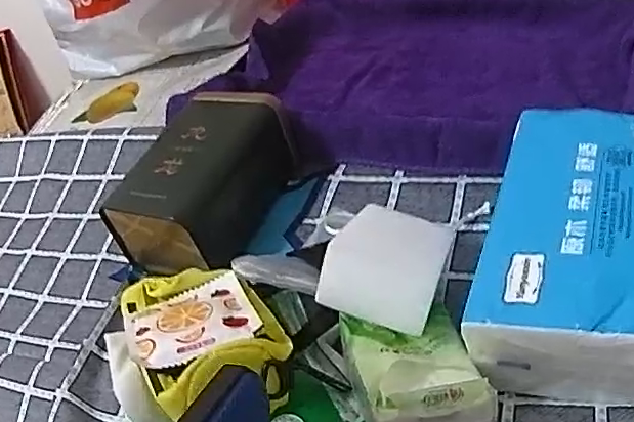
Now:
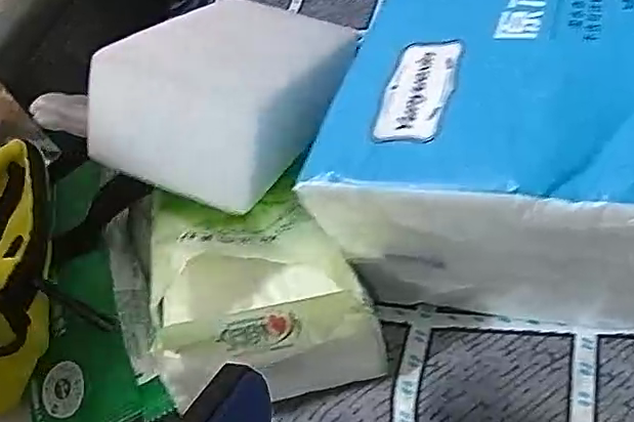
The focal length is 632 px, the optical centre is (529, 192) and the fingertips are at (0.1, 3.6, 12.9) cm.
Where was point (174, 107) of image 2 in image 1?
[379, 278]
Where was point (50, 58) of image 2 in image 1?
[215, 217]
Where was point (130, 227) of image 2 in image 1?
[337, 338]
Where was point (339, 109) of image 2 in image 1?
[478, 284]
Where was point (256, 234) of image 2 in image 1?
[419, 349]
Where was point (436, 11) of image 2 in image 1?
[525, 234]
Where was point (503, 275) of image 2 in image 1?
[560, 372]
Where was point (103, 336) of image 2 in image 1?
[316, 402]
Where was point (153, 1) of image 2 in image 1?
[274, 177]
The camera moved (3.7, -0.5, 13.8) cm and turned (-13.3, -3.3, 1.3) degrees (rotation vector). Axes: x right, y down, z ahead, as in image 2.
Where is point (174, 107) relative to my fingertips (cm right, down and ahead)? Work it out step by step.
Same point in image 1: (379, 278)
Lens distortion: too large to triangulate
Depth by eye ≈ 12.8 cm
Right of the camera ≈ -8.2 cm
Down from the camera ≈ -2.0 cm
From the fingertips = (right, down, depth) - fingertips = (-8.2, -2.0, 12.8) - (0.1, 3.6, 12.9) = (-8.3, -5.6, -0.1) cm
If I closed now, would that point be between the fingertips? no
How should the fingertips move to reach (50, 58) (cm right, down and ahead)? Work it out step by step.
Same point in image 1: (215, 217)
Lens distortion: too large to triangulate
Depth by eye ≈ 20.3 cm
Right of the camera ≈ -19.9 cm
Down from the camera ≈ -5.6 cm
From the fingertips = (right, down, depth) - fingertips = (-19.9, -5.6, 20.3) - (0.1, 3.6, 12.9) = (-20.0, -9.2, 7.4) cm
If I closed now, would that point be between the fingertips? no
